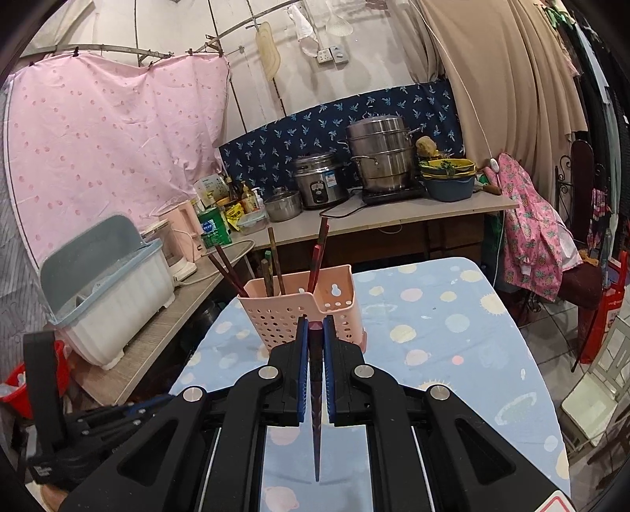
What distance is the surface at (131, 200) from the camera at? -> around 754 mm
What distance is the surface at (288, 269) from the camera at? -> around 1109 mm
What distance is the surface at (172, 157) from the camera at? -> around 1012 mm
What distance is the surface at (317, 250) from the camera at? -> around 298 mm
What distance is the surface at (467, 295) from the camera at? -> around 421 mm
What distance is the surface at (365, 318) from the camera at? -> around 467 mm
